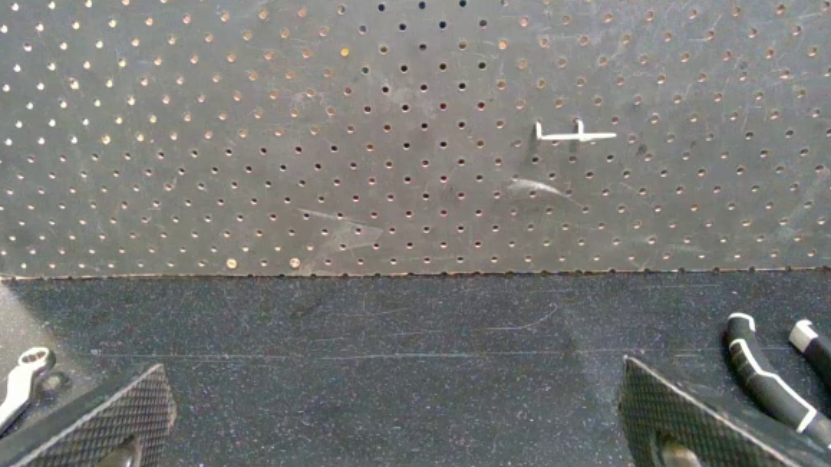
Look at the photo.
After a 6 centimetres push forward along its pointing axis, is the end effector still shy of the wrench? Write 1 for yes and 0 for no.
1

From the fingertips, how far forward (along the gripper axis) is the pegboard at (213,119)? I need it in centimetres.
The pegboard is 24.9 centimetres ahead.

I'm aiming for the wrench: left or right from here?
Pretty sure it's left.

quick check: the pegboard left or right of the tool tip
The pegboard? left.

